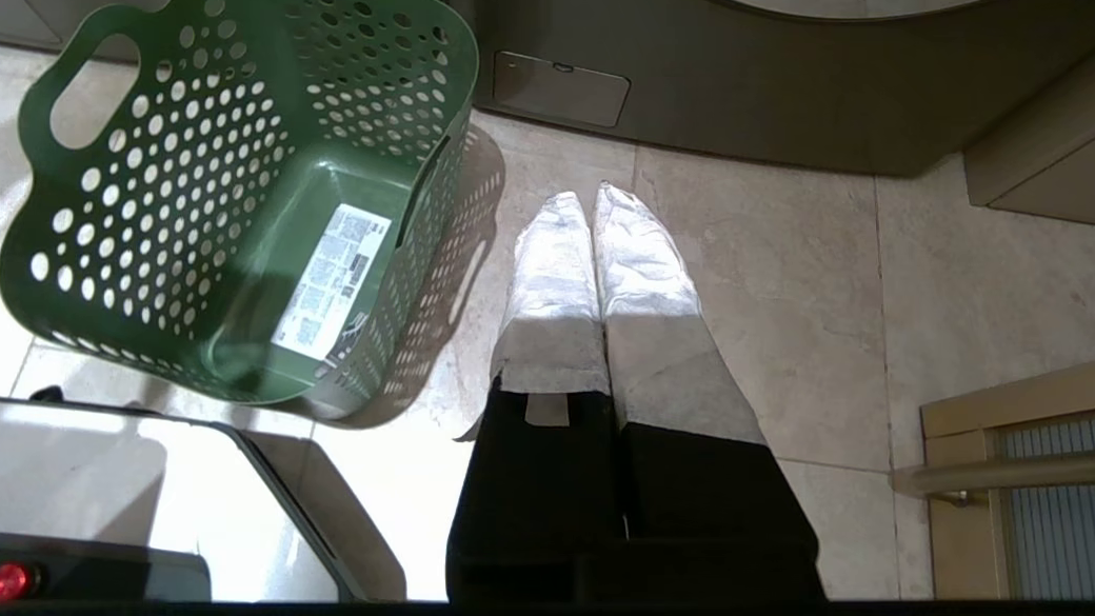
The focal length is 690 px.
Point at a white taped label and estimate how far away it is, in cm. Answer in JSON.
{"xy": [312, 322], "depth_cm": 81.5}
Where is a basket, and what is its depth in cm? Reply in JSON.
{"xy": [222, 238], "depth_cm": 77.7}
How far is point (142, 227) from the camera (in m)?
0.648
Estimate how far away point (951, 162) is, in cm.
94.2
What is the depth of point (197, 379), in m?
0.672
